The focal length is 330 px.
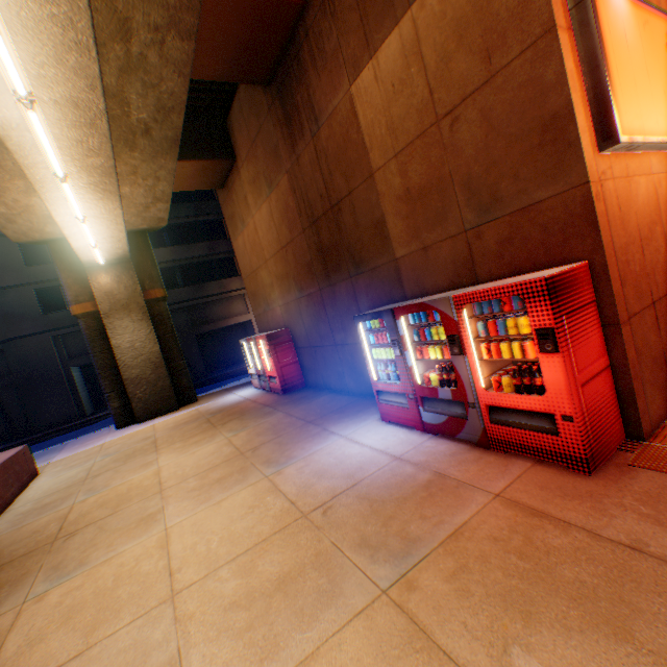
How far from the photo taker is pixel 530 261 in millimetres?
4020

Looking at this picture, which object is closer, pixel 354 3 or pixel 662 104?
pixel 662 104

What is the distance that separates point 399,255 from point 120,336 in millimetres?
11520

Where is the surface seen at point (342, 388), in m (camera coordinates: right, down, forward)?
(0.24, 1.48, 9.02)

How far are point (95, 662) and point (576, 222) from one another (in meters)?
6.04

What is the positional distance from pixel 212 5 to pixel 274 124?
269 centimetres

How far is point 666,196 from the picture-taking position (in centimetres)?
438

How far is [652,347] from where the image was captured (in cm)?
385

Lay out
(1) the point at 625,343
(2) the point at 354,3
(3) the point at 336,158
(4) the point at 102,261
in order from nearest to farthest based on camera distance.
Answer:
(1) the point at 625,343
(2) the point at 354,3
(3) the point at 336,158
(4) the point at 102,261

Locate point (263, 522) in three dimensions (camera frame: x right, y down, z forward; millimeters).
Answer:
(-859, 2309, 4070)

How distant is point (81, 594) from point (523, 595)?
4.45 metres

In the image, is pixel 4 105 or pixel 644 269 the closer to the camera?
pixel 644 269

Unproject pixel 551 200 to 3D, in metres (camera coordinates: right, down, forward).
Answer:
(2.40, -1.46, 3.66)

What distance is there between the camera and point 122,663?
106 inches

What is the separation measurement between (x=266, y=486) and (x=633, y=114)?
20.9 ft

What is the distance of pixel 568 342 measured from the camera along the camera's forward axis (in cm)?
329

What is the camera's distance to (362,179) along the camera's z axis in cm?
611

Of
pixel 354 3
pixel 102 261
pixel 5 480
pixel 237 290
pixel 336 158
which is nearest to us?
pixel 354 3

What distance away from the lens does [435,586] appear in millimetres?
2590

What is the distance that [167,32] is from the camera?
16.1 ft

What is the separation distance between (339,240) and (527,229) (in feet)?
13.2

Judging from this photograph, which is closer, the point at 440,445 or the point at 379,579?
the point at 379,579

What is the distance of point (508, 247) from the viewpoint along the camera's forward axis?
13.8 ft
